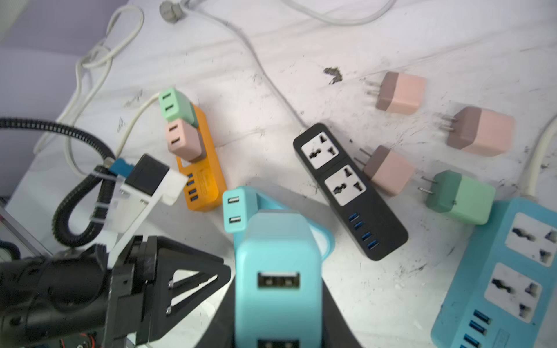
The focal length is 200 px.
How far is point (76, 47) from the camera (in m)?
0.450
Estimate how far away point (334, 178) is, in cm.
23.2
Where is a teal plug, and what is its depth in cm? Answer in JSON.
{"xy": [277, 259], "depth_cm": 5.7}
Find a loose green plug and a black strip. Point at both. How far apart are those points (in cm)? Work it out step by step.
Loose green plug: pixel (461, 199), depth ≈ 20.2 cm
Black strip: pixel (352, 193), depth ≈ 22.3 cm
Difference across the image ≈ 10.4 cm
Depth difference = 22.3 − 20.2 = 2.1 cm
Straight-line distance = √(difference across the image² + depth difference²) = √(10.4² + 2.1²) = 10.6 cm
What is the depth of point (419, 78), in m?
0.242
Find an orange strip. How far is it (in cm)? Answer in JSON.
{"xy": [211, 168], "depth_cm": 27.2}
